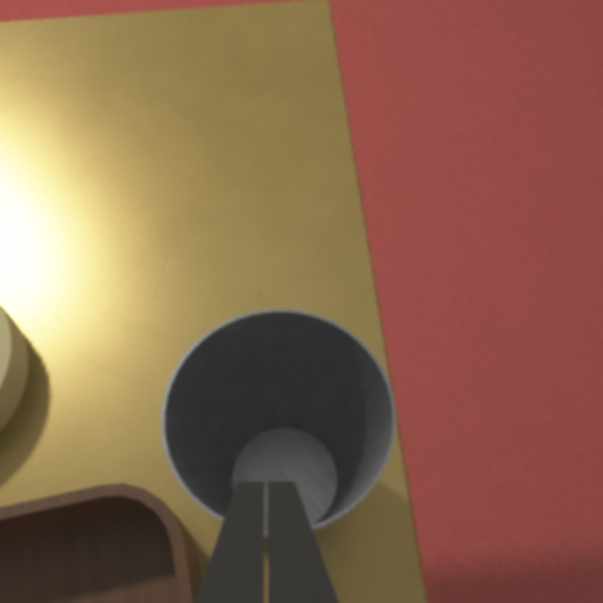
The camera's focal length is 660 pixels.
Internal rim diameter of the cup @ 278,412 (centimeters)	8.2
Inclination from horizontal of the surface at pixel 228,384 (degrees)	81
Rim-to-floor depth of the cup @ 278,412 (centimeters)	10.0
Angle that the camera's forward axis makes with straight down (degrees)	28
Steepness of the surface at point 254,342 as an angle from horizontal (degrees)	83
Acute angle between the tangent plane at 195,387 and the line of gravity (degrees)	7
